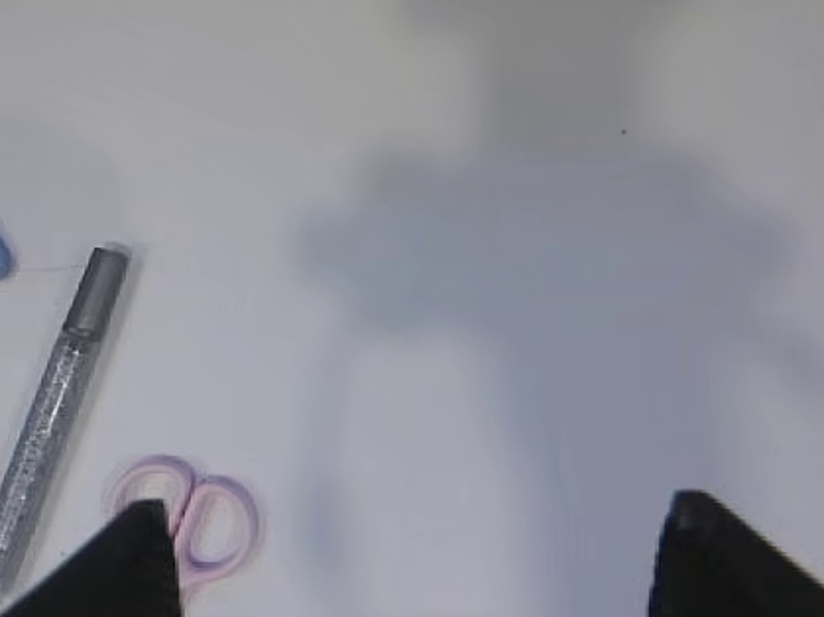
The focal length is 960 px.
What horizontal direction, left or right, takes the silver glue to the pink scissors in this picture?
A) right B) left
A) right
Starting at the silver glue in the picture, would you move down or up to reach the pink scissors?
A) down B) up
A) down
